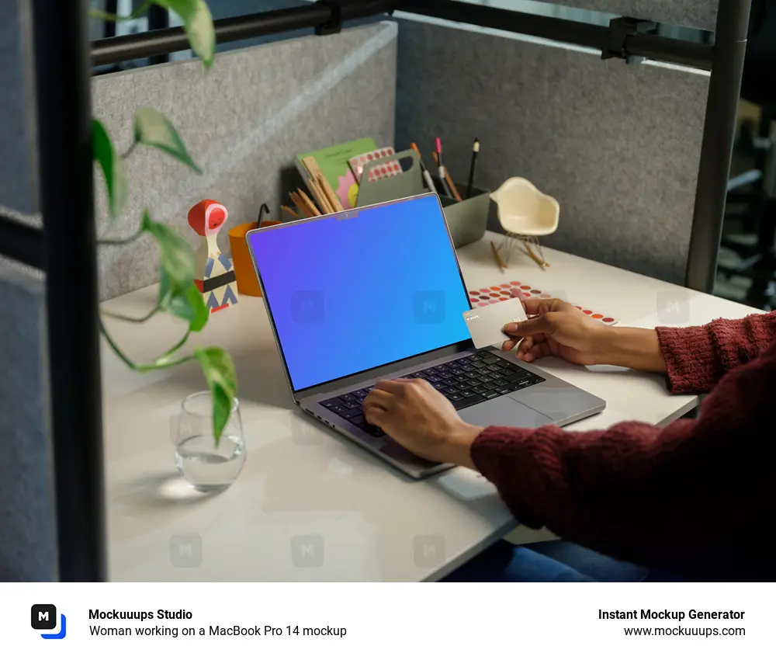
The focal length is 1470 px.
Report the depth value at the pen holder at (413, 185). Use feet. 6.3 feet
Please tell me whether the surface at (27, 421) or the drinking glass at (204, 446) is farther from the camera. the drinking glass at (204, 446)
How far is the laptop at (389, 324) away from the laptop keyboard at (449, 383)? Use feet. 0.3 feet
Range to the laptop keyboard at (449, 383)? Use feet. 5.3 feet
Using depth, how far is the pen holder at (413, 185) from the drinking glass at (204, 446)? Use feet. 2.0 feet
